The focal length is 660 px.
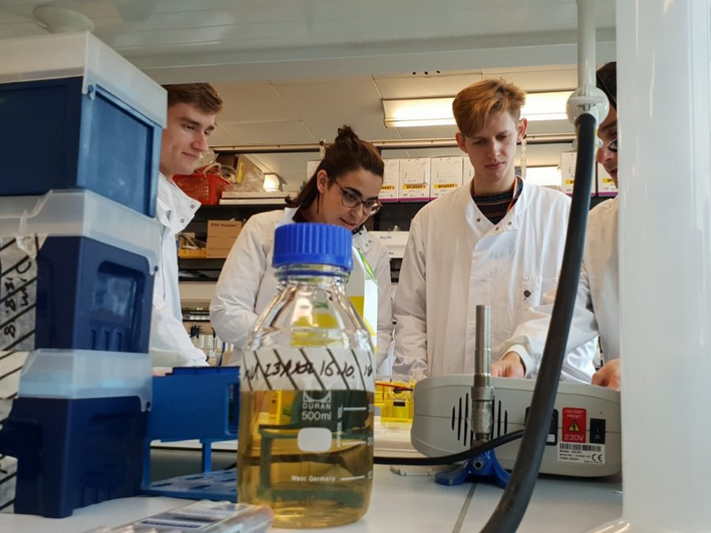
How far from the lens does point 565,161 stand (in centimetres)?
332

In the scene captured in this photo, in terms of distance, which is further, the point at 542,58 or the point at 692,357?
the point at 542,58

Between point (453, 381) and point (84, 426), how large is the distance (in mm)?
345

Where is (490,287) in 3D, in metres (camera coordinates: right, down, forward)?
(0.38, 0.06, 1.84)

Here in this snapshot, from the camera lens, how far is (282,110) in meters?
4.52

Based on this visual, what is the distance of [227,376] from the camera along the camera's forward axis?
0.52m

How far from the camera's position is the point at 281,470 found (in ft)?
1.34

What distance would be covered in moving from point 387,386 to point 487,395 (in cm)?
88

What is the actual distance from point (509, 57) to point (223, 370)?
0.60 metres

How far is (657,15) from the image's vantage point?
333mm

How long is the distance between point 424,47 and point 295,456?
0.64 m

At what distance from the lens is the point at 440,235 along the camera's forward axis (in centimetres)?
198

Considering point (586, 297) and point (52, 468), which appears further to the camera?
point (586, 297)

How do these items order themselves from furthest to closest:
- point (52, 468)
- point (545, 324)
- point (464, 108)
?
point (464, 108)
point (545, 324)
point (52, 468)

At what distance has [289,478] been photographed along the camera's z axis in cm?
41

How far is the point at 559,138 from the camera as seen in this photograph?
4.17 metres

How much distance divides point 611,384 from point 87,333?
0.69 metres

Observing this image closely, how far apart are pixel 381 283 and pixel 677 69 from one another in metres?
1.91

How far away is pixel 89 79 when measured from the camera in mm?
492

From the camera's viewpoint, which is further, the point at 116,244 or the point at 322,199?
the point at 322,199

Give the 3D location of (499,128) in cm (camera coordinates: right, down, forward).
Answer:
(39, -38, 177)

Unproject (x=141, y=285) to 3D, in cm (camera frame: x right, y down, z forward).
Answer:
(-18, 2, 55)

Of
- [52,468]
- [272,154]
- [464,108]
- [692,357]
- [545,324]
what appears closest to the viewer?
[692,357]
